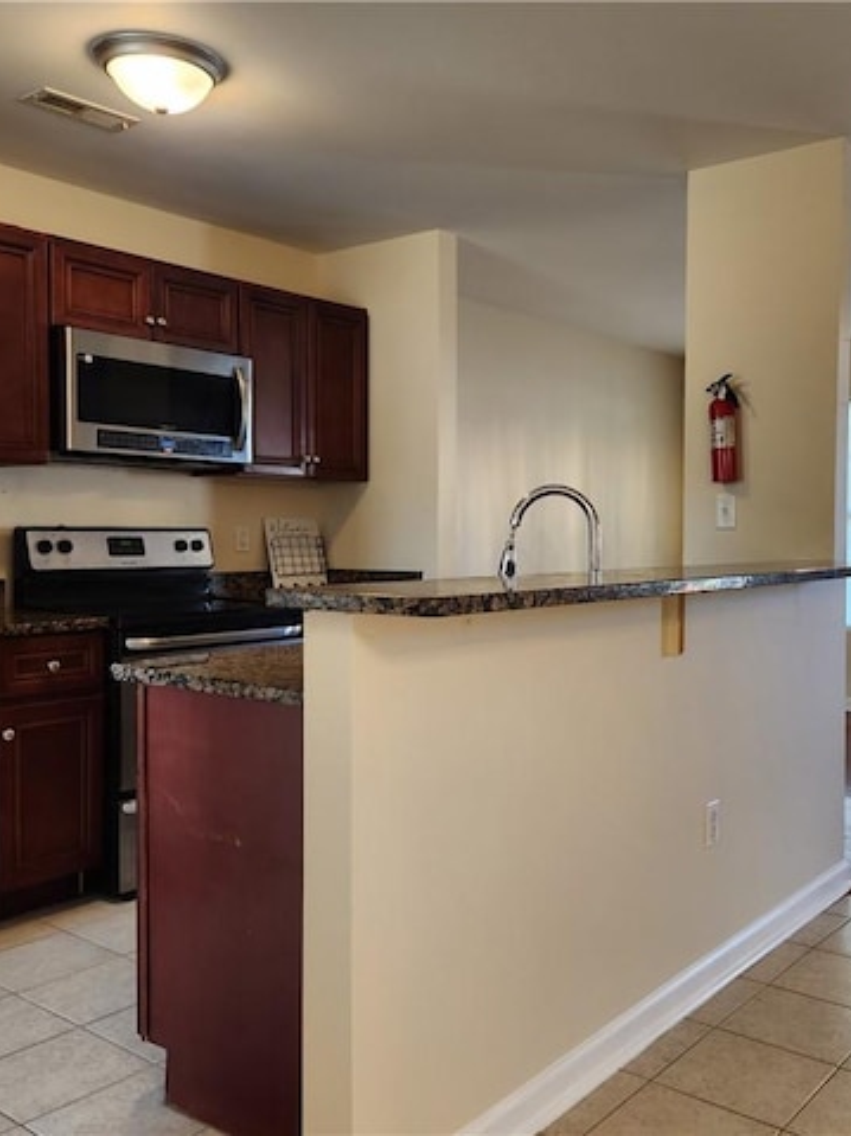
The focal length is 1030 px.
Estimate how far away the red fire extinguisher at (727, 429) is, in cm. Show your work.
Edges: (724, 374), (729, 484)
Real span ~ 36.2 cm
Span in the image = sqrt((729 - 724)**2 + (484 - 374)**2) = 110 px
Distance from the camera = focal length * real span / span in the image = 1030 * 36.2 / 110 = 339.0 cm
